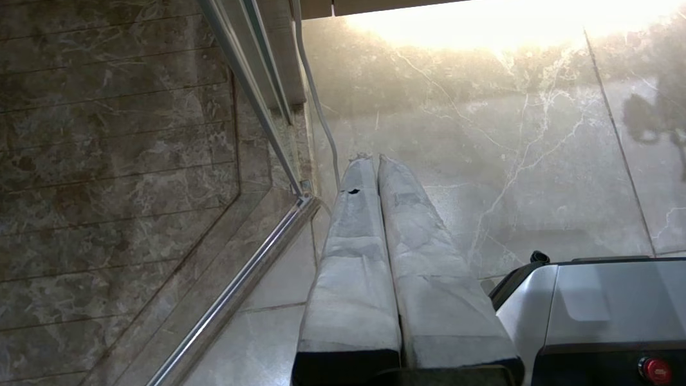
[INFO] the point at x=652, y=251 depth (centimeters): 74
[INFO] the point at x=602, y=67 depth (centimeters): 83
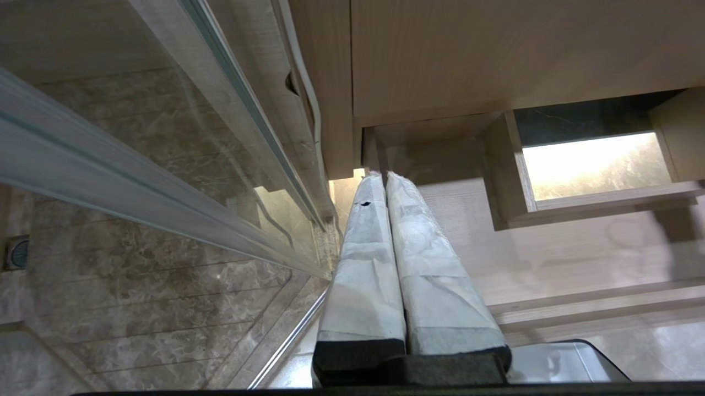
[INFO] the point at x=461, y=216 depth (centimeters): 75
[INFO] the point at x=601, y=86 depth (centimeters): 56
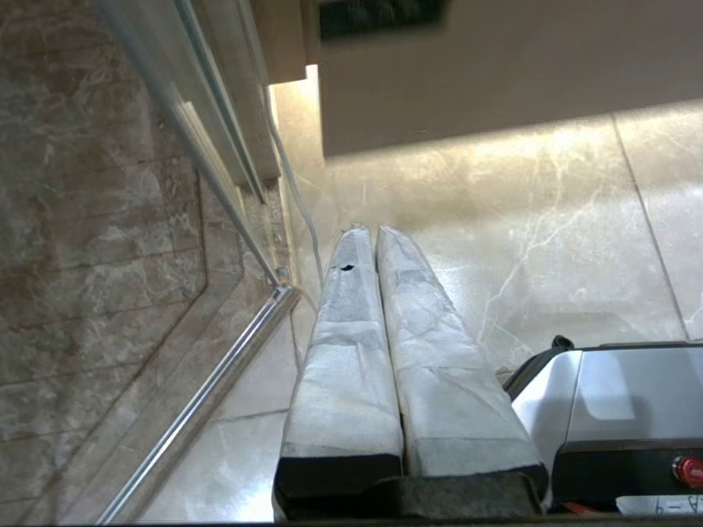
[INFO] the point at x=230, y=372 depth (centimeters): 70
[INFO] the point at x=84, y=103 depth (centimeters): 82
